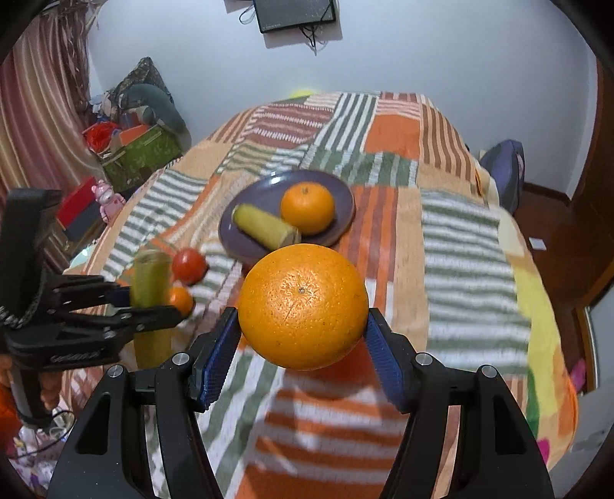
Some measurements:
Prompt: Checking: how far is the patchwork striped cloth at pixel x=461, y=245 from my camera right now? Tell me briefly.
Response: It's 24.2 centimeters away.

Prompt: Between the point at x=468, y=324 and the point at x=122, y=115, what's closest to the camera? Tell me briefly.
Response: I'd say the point at x=468, y=324.

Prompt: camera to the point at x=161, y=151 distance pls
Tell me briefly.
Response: That's 131.4 centimeters.

